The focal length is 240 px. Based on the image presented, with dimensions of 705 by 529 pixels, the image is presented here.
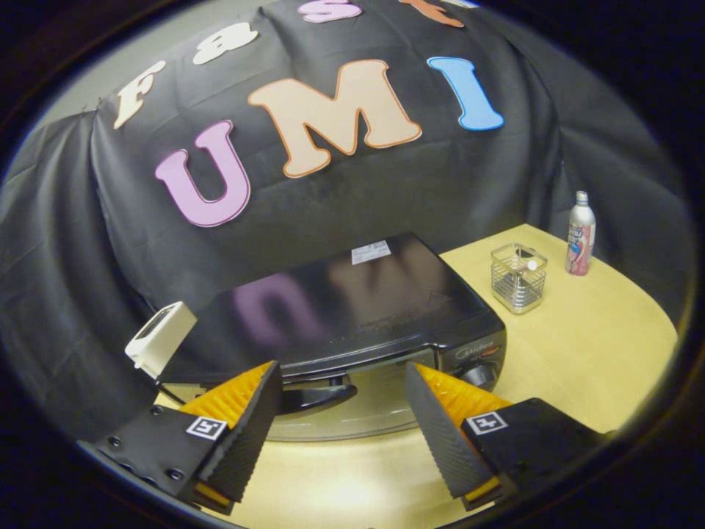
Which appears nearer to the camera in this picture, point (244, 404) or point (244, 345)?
point (244, 404)

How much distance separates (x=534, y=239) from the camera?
21.50 inches

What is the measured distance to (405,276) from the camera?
21.1 cm

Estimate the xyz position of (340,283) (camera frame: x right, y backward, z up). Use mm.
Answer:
(-12, -236, -21)

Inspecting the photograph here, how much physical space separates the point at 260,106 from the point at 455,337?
654 millimetres

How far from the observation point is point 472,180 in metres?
0.56

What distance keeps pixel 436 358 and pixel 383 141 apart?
1.812ft

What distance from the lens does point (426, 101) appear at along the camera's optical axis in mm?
454

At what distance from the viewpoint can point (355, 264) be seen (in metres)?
0.27

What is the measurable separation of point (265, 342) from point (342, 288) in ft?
0.30

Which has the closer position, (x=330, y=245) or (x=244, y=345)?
(x=244, y=345)

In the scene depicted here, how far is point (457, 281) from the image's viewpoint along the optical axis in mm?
179

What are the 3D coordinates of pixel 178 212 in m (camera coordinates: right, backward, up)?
(-0.518, -0.566, 0.185)

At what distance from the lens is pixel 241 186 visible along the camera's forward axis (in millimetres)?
545

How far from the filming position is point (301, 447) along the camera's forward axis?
228 mm

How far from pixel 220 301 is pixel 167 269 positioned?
21.67 inches

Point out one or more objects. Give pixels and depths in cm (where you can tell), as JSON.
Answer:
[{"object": "dark handle", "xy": [315, 397]}, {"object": "control knob", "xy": [479, 375], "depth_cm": 13.2}, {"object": "black toaster oven", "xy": [348, 301], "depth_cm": 20.1}, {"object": "pale wooden table", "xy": [590, 345]}, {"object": "slim bottle", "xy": [580, 234]}]

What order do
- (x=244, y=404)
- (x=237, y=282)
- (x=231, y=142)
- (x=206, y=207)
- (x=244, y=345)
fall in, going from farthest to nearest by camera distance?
(x=237, y=282)
(x=206, y=207)
(x=231, y=142)
(x=244, y=345)
(x=244, y=404)
